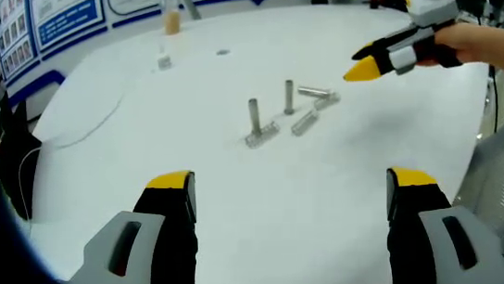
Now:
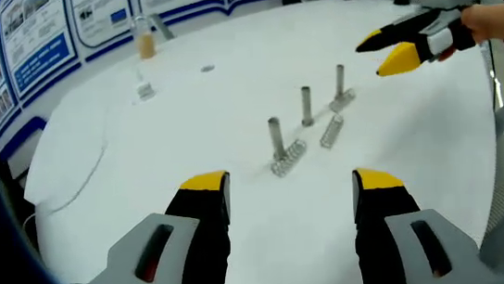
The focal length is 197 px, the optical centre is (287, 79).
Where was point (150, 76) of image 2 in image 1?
[171, 50]
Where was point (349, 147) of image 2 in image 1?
[316, 138]
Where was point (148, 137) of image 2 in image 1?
[158, 100]
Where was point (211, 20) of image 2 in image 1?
[239, 7]
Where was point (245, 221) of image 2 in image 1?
[213, 175]
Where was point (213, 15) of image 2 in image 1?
[243, 2]
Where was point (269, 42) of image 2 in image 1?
[283, 37]
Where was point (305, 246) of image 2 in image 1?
[250, 205]
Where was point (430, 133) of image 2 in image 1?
[397, 146]
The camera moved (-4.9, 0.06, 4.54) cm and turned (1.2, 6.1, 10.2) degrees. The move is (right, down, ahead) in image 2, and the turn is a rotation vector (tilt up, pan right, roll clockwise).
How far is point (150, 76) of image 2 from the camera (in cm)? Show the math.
Same point in image 1: (171, 50)
Lens distortion: too large to triangulate
Depth by eye ≈ 48.0 cm
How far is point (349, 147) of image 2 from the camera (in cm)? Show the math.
Same point in image 1: (316, 138)
Lens distortion: too large to triangulate
Depth by eye ≈ 22.4 cm
